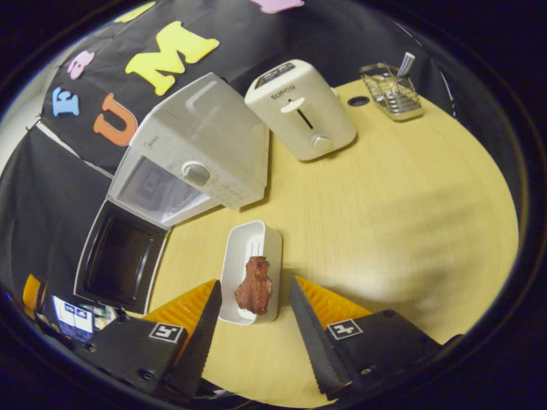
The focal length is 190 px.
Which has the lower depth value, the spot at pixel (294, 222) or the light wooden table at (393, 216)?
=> In the comparison between the spot at pixel (294, 222) and the light wooden table at (393, 216), the closer to the camera is the light wooden table at (393, 216).
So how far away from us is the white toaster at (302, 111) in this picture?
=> In camera coordinates, the white toaster at (302, 111) has a depth of 8.8 inches.
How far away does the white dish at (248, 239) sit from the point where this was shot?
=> Along the camera's viewing axis, the white dish at (248, 239) is 10.9 inches out.
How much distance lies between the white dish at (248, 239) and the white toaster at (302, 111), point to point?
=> Going straight from the white dish at (248, 239) to the white toaster at (302, 111) covers 9.1 inches.
